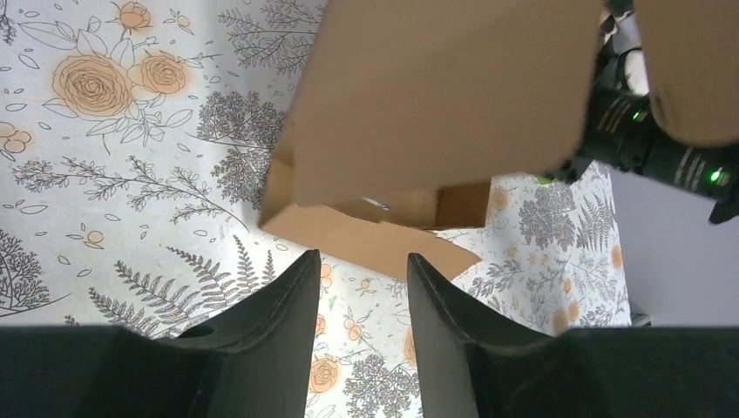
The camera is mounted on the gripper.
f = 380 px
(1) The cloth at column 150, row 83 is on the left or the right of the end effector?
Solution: It's left for the cloth at column 150, row 83.
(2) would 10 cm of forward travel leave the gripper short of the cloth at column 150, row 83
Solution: yep
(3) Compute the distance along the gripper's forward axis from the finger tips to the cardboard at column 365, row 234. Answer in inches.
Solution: Looks like 3.0 in.
